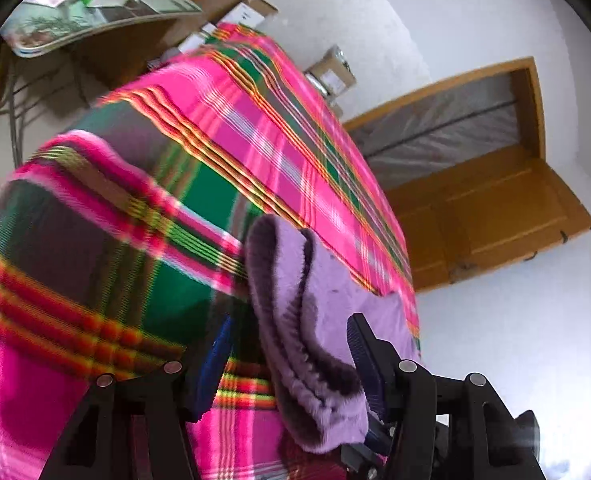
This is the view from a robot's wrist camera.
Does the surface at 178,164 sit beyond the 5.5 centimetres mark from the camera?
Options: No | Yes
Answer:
Yes
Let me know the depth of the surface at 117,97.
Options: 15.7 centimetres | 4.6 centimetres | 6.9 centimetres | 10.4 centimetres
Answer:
10.4 centimetres
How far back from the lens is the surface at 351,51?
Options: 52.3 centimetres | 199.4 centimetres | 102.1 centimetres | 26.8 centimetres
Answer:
102.1 centimetres
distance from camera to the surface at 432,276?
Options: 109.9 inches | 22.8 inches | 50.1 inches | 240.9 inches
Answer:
50.1 inches
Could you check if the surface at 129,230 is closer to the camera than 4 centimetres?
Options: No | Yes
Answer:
No
